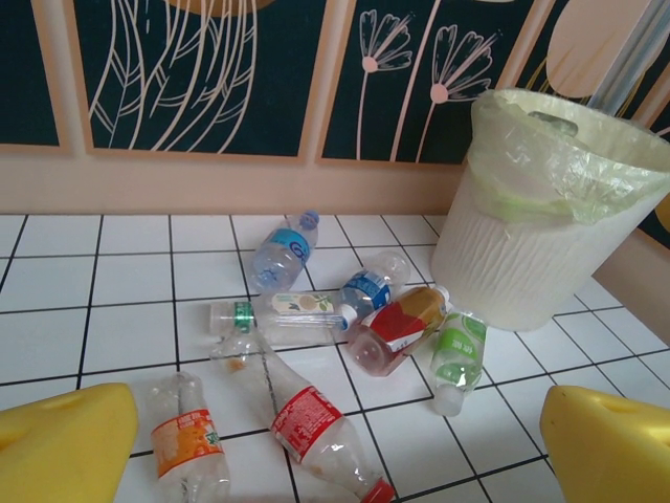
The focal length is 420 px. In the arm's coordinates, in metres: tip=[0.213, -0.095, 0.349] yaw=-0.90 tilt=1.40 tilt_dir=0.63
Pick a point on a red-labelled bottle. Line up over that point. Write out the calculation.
Red-labelled bottle: pixel (309, 422)
Going straight down, the gripper lands: below the image
Gap right in the image: about 0.041 m
Gap up in the image: about 0.166 m
Image right, in the arm's axes = (cos(yaw), sin(yaw)) = (cos(-0.90), sin(-0.90)) = (0.622, -0.783)
Image up, in the arm's axes = (-sin(yaw), cos(yaw)) = (0.783, 0.622)
Move = gap right * image right + gap up * image up = 0.041 * (0.622, -0.783) + 0.166 * (0.783, 0.622) = (0.155, 0.071) m
Goal = tip + move = (0.213, -0.095) + (0.155, 0.071) = (0.368, -0.024) m
Distance to move = sqrt(0.155^2 + 0.071^2) = 0.170 m
Lined up already (within 0.02 m)? 0.170 >= 0.02, so no
